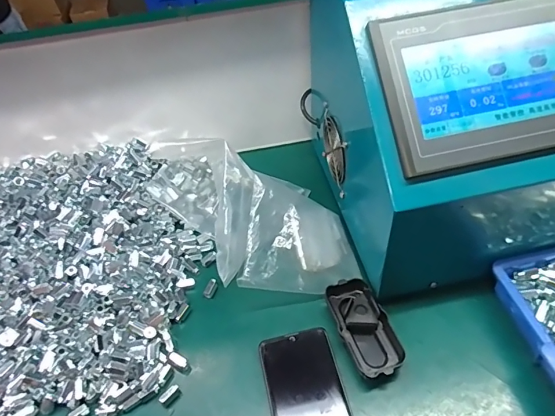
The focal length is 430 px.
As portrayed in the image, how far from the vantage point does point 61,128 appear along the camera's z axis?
627 millimetres

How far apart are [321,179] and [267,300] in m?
0.221

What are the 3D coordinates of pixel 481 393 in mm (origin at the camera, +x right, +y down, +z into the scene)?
(207, 189, 434)

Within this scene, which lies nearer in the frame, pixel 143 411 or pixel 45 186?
pixel 143 411

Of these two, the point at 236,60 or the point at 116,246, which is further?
the point at 236,60

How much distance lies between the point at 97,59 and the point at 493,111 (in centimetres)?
46.6

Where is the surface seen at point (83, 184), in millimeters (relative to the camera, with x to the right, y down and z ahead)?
(-262, -32, 575)

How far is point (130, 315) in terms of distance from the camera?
48.1 centimetres

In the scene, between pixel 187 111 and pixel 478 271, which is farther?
pixel 187 111

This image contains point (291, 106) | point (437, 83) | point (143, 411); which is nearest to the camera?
point (437, 83)

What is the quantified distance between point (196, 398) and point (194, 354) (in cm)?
4.9

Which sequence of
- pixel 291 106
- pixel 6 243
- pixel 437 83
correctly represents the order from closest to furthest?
pixel 437 83, pixel 6 243, pixel 291 106

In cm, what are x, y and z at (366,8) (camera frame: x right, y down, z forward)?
(8.3, -18.6, 39.9)

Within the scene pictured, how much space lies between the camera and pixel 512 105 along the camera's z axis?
1.291 feet

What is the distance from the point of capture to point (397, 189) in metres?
0.383

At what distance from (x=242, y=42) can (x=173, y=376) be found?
42.3 centimetres

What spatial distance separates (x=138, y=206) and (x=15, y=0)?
6.385ft

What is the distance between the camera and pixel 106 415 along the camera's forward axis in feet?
1.404

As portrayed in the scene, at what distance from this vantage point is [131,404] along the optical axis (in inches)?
17.10

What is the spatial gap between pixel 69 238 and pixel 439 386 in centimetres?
46.2

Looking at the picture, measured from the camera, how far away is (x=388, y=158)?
0.384 meters

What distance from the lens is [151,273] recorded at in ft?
1.713

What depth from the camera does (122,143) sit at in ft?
2.072
